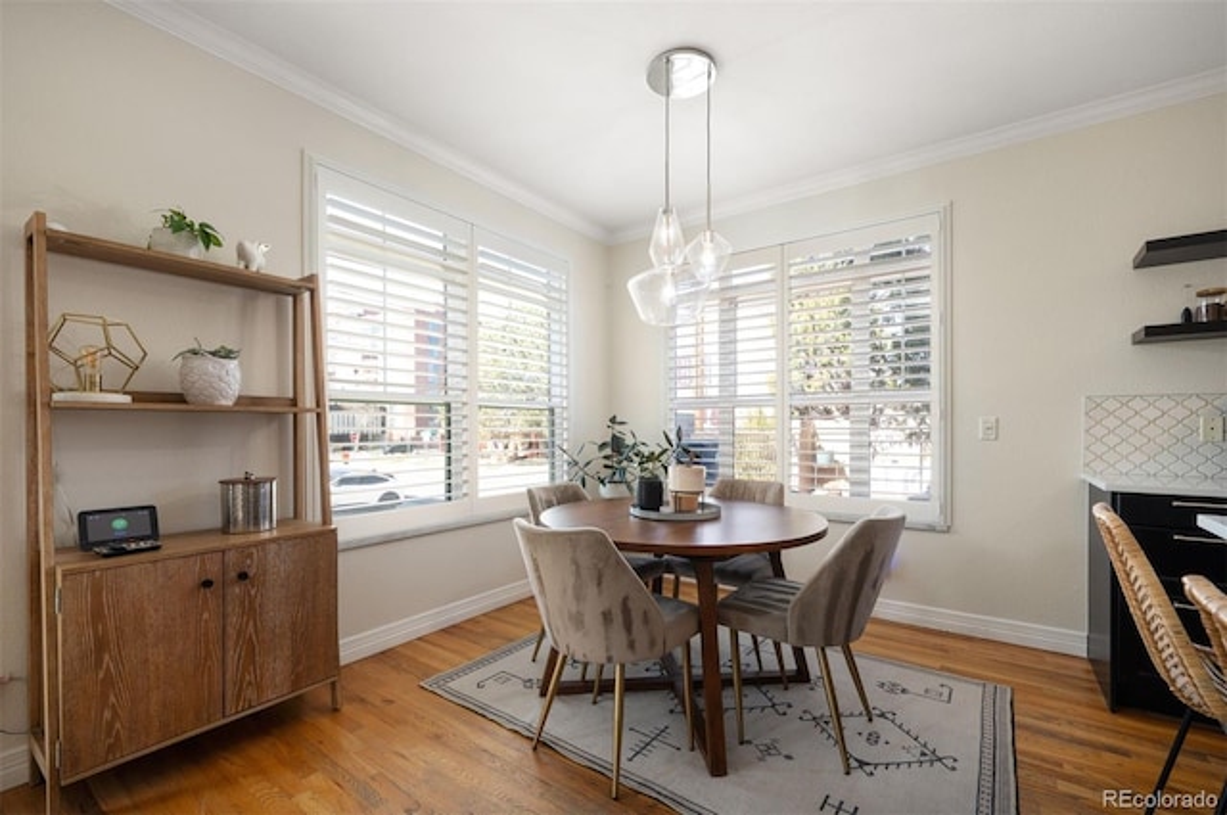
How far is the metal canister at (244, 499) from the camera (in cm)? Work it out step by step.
Endpoints: (247, 471), (247, 533)
True span ≈ 23.9 cm
Apparent span = 533 - 471 = 62 px
Focal length ≈ 570 px
Distance = focal length × true span / apparent span = 570 × 23.9 / 62 = 219.7 cm
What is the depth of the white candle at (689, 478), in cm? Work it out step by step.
Endpoints: (668, 478), (706, 478)
True span ≈ 16.0 cm
Apparent span = 706 - 668 = 38 px
Distance = focal length × true span / apparent span = 570 × 16.0 / 38 = 240.0 cm
